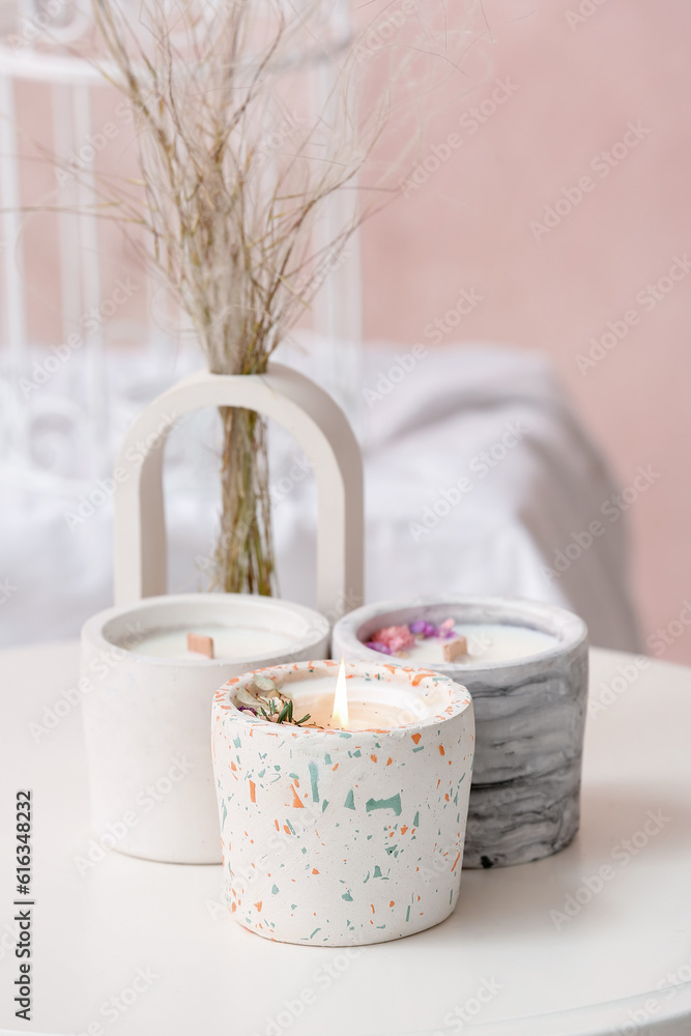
The object referred to as the lit candle flame is roughly 0.024 m long.
The physical length of the grey marble candle holder near (507, 721) comes to roughly 0.102 m.
The estimated width of the terrazzo candle holder near (345, 810) is 0.098 m.
The direct distance between the grey marble candle holder near (507, 721) and the lit candle flame near (341, 700) works out to 0.069 m.
